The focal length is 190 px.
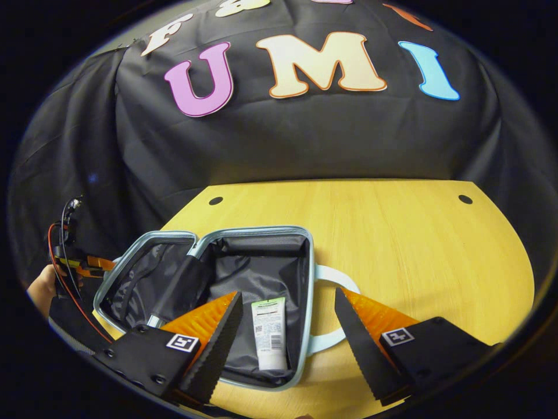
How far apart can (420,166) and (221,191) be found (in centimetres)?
77.4

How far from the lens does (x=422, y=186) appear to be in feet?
1.700

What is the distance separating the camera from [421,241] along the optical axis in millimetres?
331

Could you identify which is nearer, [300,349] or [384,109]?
[300,349]

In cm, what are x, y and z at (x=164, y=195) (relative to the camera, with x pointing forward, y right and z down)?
(78.2, -55.9, -8.2)

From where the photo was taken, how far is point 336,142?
0.538 meters

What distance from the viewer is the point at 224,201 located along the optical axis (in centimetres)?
65.8

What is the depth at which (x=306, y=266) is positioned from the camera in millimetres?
292

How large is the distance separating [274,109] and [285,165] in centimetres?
22.3

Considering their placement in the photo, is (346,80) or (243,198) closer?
(346,80)

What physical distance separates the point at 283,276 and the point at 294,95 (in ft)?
1.820

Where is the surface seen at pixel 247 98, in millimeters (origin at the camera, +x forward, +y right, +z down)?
(485, -101, -395)

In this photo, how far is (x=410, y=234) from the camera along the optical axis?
35.8 centimetres

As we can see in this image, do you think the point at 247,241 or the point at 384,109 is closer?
the point at 247,241

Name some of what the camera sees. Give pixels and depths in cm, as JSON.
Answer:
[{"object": "black strap", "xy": [181, 288], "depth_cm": 25.7}, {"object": "wooden table", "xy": [407, 245], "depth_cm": 33.4}]

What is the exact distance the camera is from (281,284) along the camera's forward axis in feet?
0.994

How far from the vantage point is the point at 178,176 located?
70.9cm

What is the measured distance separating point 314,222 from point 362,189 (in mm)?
235
